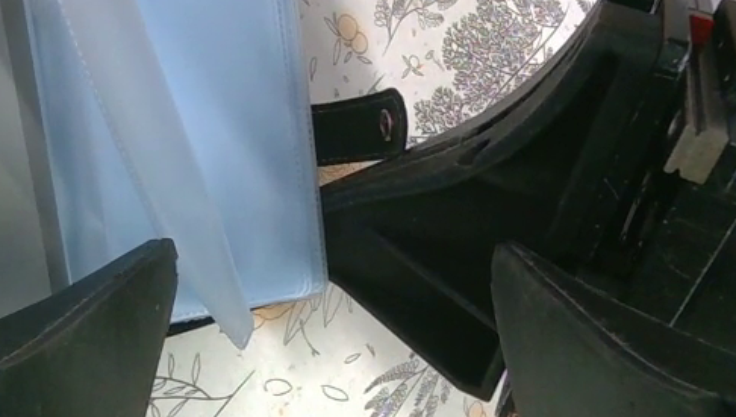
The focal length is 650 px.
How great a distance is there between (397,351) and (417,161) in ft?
0.335

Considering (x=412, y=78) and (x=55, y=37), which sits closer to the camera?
(x=55, y=37)

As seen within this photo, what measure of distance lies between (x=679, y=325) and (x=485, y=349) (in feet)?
0.162

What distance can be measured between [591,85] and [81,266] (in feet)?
0.418

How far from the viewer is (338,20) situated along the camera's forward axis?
235mm

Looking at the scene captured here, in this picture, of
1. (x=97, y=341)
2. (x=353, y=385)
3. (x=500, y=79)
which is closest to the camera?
(x=97, y=341)

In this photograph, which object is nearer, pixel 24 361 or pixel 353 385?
pixel 24 361

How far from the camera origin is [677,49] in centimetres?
11.4

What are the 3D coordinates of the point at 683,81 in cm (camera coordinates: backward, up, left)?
(-11.8, 2.3, -5.7)

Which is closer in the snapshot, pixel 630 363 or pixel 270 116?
pixel 630 363

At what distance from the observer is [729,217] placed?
11.5 centimetres

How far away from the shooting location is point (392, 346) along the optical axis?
0.813 feet

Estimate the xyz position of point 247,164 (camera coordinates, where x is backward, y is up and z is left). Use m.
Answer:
(-0.173, 0.012, 0.032)

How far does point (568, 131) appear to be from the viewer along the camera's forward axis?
13.2cm

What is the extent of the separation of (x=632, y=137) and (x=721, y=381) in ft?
0.191

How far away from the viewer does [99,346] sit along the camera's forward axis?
10.3 cm

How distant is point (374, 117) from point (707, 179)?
0.104m

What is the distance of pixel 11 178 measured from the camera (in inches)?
6.13

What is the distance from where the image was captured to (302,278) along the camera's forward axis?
0.181 metres

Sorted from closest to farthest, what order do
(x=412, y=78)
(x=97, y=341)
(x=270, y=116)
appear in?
(x=97, y=341) → (x=270, y=116) → (x=412, y=78)

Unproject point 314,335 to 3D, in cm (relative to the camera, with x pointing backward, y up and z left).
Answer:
(-22.3, -4.3, 1.9)

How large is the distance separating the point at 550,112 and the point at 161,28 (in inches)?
3.85

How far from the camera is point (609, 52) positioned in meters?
0.118
